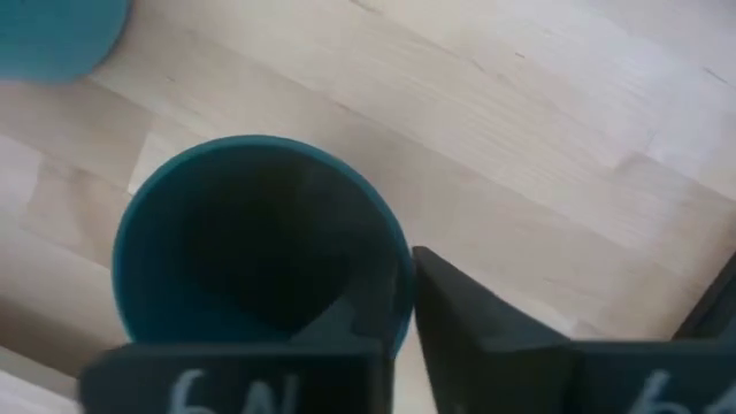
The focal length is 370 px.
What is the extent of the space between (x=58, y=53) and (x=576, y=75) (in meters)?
0.244

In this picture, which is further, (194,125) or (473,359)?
(194,125)

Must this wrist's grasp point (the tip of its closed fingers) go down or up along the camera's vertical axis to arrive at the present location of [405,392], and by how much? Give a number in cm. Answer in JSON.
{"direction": "down", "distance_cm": 9.4}

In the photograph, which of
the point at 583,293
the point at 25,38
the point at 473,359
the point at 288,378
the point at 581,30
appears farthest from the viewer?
the point at 583,293

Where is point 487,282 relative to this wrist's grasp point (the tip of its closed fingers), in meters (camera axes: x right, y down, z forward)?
(0.057, 0.025, 0.100)

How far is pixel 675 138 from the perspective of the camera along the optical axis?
0.633 feet

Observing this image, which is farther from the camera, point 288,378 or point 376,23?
point 376,23

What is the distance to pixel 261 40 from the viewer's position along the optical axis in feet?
0.620

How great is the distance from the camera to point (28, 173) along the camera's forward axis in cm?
20.4

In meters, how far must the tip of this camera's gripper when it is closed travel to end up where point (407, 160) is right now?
0.099

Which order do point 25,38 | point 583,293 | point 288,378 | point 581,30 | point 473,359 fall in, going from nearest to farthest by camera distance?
1. point 288,378
2. point 473,359
3. point 25,38
4. point 581,30
5. point 583,293

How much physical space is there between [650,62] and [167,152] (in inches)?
10.03

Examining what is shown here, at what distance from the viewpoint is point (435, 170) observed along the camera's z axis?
19.9 centimetres

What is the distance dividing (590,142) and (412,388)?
0.171 meters

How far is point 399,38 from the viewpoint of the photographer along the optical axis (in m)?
0.187

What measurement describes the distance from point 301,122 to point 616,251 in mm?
185

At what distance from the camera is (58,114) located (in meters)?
0.198

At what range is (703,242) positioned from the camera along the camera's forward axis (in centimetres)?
20.2

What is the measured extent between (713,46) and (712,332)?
5.96 inches

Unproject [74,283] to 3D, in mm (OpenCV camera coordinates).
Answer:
(-170, 45, 215)

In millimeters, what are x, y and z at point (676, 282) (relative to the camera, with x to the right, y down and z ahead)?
(174, 43, 207)

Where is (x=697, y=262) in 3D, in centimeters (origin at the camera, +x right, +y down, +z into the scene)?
(18.3, 3.2, 20.5)

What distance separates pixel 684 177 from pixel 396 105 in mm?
158

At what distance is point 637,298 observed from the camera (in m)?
0.209

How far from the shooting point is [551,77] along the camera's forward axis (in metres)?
0.189

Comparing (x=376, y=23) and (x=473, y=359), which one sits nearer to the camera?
(x=473, y=359)

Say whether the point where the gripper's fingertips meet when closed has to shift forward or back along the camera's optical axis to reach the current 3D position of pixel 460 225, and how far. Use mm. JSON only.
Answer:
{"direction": "forward", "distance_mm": 95}
